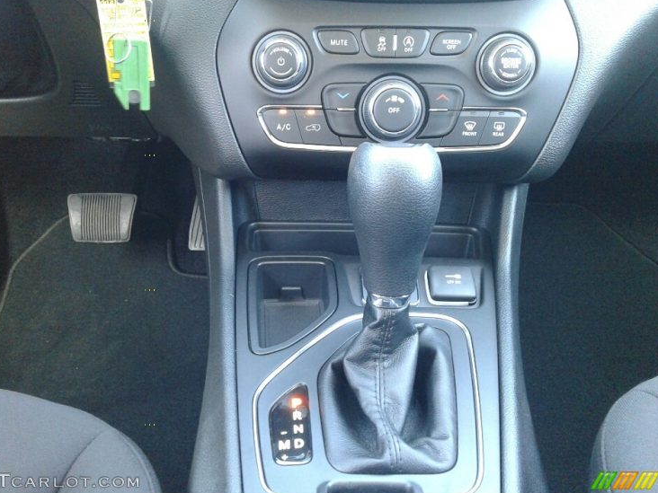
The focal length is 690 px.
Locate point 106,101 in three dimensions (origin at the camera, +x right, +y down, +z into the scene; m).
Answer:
(-0.43, -0.28, 1.32)

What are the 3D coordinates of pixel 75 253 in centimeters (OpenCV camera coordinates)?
(-61, 2, 165)

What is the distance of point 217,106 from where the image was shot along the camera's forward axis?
87 centimetres

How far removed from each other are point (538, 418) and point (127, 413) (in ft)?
2.71

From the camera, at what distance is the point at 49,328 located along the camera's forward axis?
5.04 ft

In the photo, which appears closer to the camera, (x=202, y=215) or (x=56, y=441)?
(x=56, y=441)

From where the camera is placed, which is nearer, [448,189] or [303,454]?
[303,454]

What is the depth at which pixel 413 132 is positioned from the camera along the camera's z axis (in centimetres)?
85

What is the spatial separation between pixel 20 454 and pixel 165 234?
0.87 metres

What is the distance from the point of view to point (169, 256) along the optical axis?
165 centimetres

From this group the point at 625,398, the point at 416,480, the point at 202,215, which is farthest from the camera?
the point at 202,215

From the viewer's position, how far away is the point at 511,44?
2.74ft

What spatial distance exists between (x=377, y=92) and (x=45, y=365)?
103cm

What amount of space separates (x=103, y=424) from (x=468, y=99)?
626 millimetres

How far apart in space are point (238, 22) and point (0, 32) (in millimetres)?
502

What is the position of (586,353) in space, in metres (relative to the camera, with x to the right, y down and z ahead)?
(0.56, 0.23, 1.50)

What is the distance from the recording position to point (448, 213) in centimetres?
104

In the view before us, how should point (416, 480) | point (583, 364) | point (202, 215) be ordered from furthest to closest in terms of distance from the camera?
point (583, 364) > point (202, 215) > point (416, 480)

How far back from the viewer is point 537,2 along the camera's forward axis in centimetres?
84

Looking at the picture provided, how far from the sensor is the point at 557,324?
1.54m

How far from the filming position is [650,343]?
60.3 inches

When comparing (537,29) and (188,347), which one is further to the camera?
(188,347)

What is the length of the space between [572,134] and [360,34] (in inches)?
12.5
